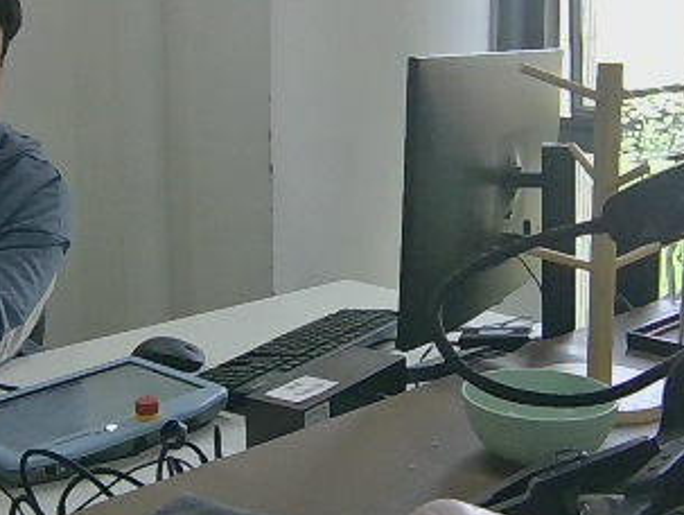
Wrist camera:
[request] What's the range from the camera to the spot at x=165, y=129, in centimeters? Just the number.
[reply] 276.9
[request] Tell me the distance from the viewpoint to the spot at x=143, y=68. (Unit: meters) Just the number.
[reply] 2.720
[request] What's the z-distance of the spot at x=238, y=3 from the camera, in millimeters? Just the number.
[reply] 2562
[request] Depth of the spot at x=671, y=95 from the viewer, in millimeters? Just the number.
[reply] 1068
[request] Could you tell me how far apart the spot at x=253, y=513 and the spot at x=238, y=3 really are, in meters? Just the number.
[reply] 1.957
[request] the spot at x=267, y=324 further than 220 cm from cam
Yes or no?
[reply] no
